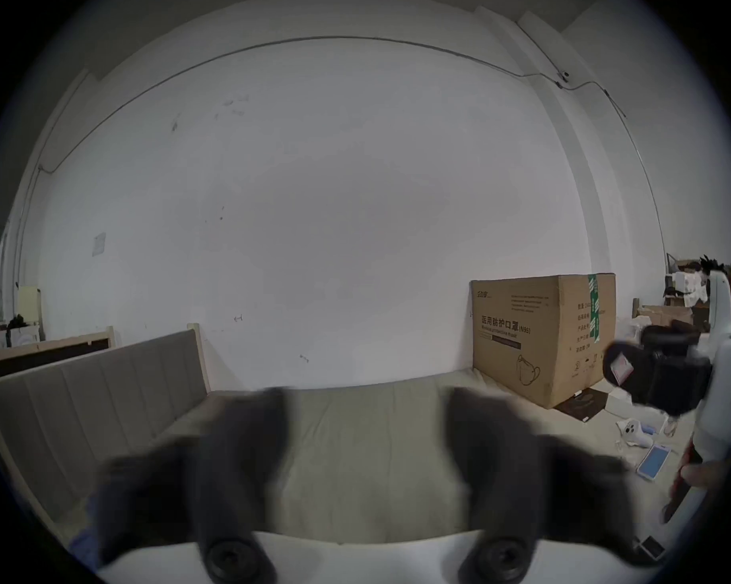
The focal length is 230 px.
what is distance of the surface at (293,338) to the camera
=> approximately 107.6cm
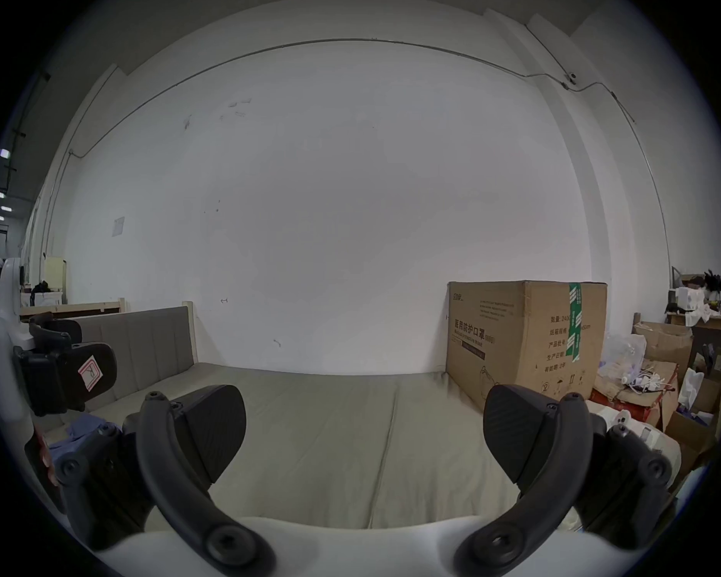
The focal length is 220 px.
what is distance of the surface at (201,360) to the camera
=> approximately 111.0cm
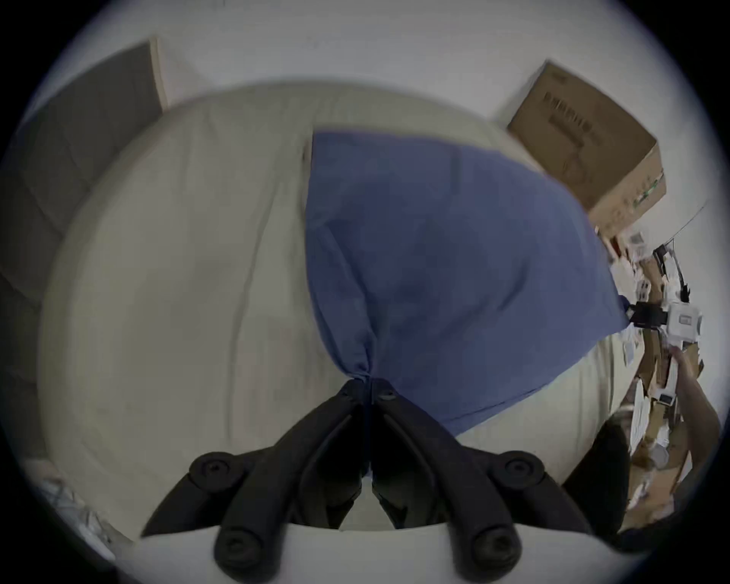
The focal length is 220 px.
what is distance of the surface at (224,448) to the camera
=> approximately 12.0cm
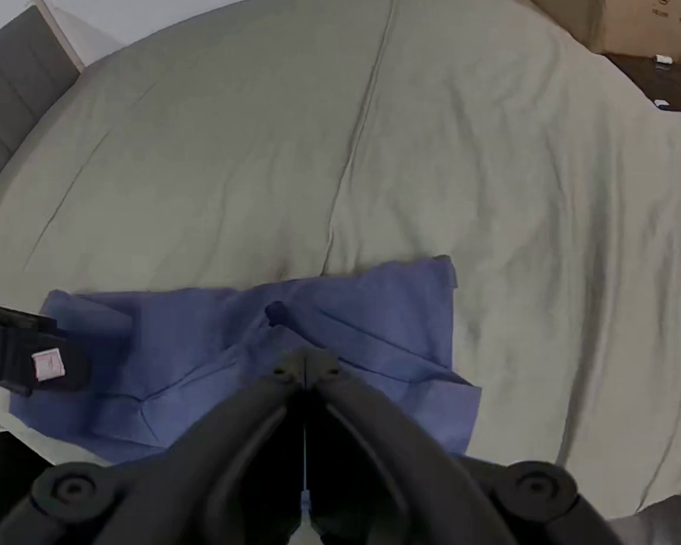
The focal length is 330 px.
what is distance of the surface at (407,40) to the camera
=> approximately 44.9cm
